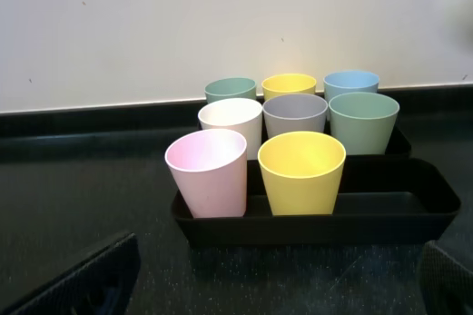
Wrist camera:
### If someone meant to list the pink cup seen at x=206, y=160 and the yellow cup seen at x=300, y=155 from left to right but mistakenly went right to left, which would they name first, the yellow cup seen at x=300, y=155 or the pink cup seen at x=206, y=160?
the yellow cup

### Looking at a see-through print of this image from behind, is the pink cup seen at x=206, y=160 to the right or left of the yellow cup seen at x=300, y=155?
right

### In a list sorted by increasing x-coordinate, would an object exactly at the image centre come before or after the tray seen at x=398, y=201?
before

